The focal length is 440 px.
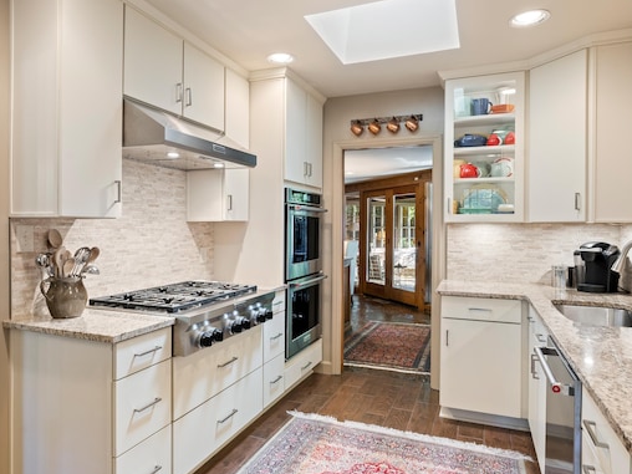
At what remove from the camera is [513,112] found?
10.6 feet

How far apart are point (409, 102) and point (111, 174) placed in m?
2.63

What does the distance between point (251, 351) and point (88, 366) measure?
113 cm

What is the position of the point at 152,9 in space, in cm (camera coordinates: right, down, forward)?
(-89, -123, 233)

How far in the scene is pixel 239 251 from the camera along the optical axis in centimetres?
335

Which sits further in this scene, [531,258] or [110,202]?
[531,258]

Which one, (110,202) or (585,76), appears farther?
(585,76)

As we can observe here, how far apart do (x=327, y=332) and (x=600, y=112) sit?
2.67m

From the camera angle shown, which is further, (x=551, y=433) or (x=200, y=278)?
(x=200, y=278)

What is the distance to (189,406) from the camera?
2.16 metres

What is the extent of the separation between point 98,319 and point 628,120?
3267 millimetres

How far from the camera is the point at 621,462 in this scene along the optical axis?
1.02 metres

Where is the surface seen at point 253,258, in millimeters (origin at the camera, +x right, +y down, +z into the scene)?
(-479, 161, 3295)

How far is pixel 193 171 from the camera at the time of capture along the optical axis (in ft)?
10.2

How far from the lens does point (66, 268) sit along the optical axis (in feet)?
7.03

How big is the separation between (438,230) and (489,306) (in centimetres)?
94

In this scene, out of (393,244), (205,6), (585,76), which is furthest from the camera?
(393,244)

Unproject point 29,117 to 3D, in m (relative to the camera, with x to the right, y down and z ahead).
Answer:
(-1.29, -0.54, 1.92)

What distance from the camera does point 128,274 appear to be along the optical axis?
2.62 metres

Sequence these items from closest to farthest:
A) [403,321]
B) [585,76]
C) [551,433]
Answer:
[551,433] → [585,76] → [403,321]

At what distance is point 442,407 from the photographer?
312cm

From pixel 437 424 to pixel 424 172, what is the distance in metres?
5.13

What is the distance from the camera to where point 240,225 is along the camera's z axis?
3357 millimetres
